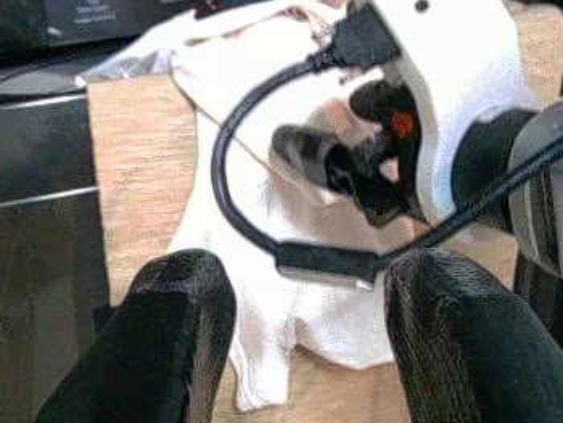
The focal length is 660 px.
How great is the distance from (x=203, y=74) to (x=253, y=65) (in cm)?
2.7

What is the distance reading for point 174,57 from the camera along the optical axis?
13.14 inches

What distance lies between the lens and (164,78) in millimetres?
334

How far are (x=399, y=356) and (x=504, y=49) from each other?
0.171m

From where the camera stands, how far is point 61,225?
0.338m

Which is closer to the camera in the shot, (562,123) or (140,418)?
(140,418)

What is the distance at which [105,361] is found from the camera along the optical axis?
0.069m

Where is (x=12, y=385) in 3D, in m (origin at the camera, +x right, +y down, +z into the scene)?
(-0.156, 0.101, 0.370)

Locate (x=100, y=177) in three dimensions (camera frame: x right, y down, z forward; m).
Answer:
(-0.093, -0.017, 0.331)

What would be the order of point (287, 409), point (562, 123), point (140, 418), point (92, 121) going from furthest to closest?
1. point (287, 409)
2. point (92, 121)
3. point (562, 123)
4. point (140, 418)

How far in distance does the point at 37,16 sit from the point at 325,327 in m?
0.486

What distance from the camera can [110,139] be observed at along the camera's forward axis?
1.075 feet

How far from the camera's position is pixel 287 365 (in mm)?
389

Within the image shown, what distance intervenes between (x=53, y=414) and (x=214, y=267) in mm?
35

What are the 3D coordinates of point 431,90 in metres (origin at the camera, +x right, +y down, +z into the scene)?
(0.052, -0.042, 0.230)

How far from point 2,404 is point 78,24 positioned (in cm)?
44.7

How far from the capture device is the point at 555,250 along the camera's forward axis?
0.219m

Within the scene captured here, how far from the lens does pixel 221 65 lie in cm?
33.7

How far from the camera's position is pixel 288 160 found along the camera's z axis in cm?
32.3

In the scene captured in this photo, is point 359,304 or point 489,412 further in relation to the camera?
point 359,304

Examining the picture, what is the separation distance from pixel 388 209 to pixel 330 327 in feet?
0.380

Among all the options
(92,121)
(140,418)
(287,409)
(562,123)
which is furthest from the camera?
(287,409)

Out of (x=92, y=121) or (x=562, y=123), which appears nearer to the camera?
(x=562, y=123)
